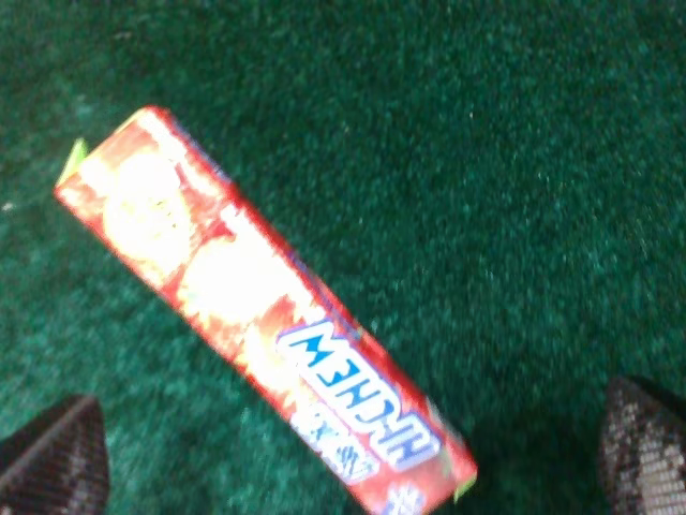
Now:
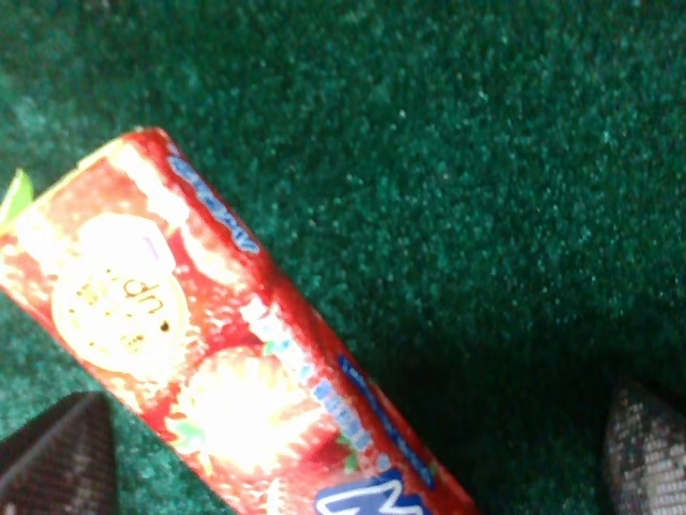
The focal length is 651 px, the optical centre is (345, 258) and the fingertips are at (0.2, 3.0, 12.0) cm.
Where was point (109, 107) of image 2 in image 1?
[131, 100]
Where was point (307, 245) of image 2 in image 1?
[263, 182]
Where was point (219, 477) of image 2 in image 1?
[213, 332]
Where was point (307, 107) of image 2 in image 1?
[255, 91]
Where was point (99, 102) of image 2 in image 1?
[125, 97]
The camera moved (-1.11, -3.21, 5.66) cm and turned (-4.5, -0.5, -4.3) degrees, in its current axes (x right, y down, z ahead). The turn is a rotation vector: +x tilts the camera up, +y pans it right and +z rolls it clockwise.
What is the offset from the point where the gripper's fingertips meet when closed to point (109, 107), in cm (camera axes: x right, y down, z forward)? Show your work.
In image 1: (131, 100)
Lens distortion: small
With the camera's turn undone = (131, 100) rotated by (4.5, 0.5, 4.3) degrees = (147, 29)
Parallax in y = 29 − 107 = -78 px
Pixels from centre = 29 − 258 = -229 px
Depth = (focal length × move down − pixels from centre × move ahead) / parallax = (651 × (-3.21) − (-229) × 5.66) / (-78) = (-2089.71 − (-1296.14)) / (-78) = -793.57 / (-78) = 10.2 cm
Right of the camera = (x − centre x) × depth / focal length = (109 − 345) × 10.2 / 651 = -3.7 cm
Down from the camera = (y − centre y) × depth / focal length = (107 − 258) × 10.2 / 651 = -2.4 cm
From the fingertips = (right, down, depth) − fingertips = (-3.7, -2.4, 10.2) − (0.2, 3.0, 12.0) = (-3.9, -5.4, -1.8) cm
Is that point where the fingertips would close? no
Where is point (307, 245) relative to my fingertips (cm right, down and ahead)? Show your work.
In image 1: (263, 182)
Lens distortion: small
With the camera's turn undone = (263, 182) rotated by (4.5, 0.5, 4.3) degrees = (276, 124)
Parallax in y = 124 − 245 = -121 px
Pixels from centre = 124 − 258 = -134 px
Depth = (focal length × move down − pixels from centre × move ahead) / parallax = (651 × (-3.21) − (-134) × 5.66) / (-121) = (-2089.71 − (-758.44)) / (-121) = -1331.27 / (-121) = 11.0 cm
Right of the camera = (x − centre x) × depth / focal length = (307 − 345) × 11.0 / 651 = -0.6 cm
Down from the camera = (y − centre y) × depth / focal length = (245 − 258) × 11.0 / 651 = -0.2 cm
From the fingertips = (right, down, depth) − fingertips = (-0.6, -0.2, 11.0) − (0.2, 3.0, 12.0) = (-0.8, -3.2, -1.0) cm
Is that point where the fingertips would close? no
